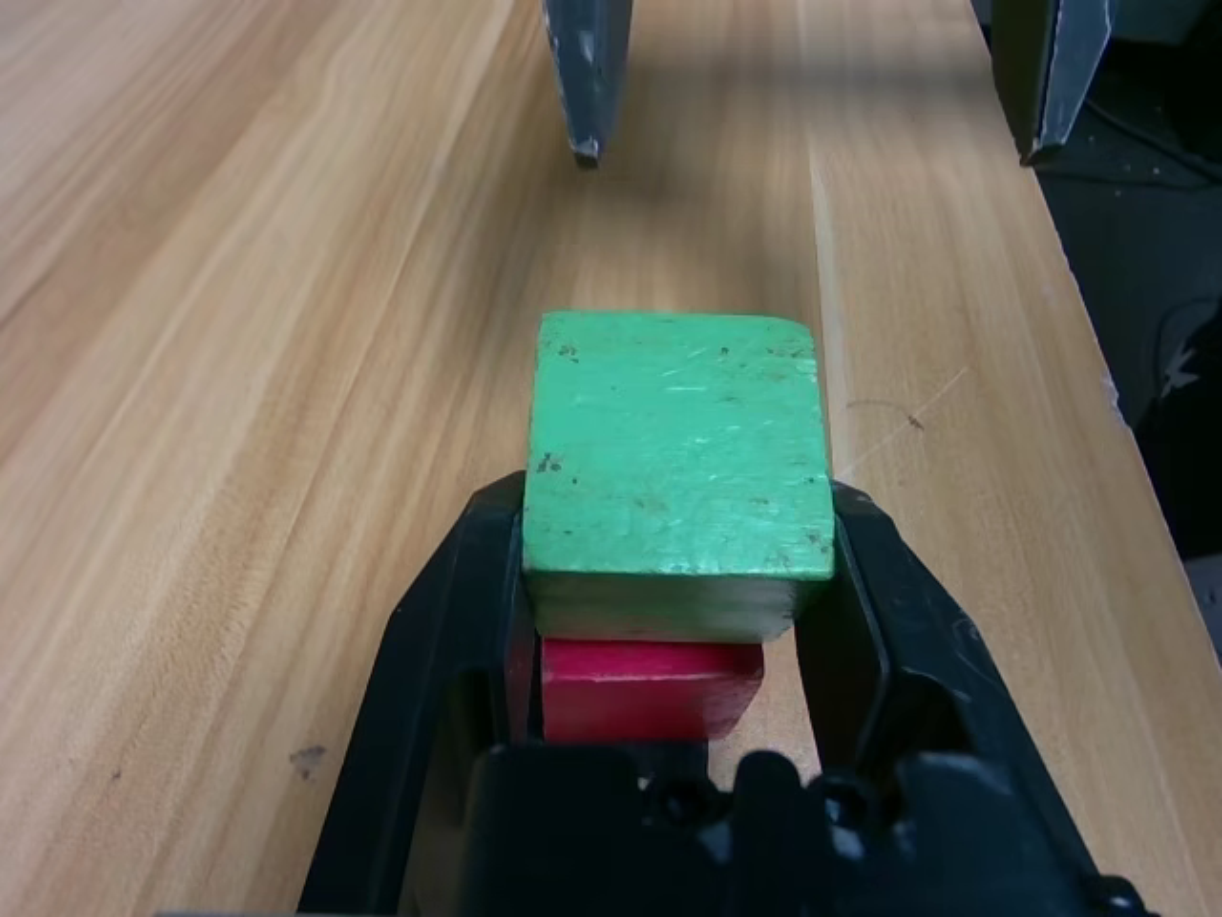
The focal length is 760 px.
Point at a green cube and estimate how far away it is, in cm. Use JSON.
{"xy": [680, 524], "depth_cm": 9.1}
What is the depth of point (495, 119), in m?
0.300
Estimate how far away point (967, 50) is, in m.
0.365
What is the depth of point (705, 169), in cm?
28.8
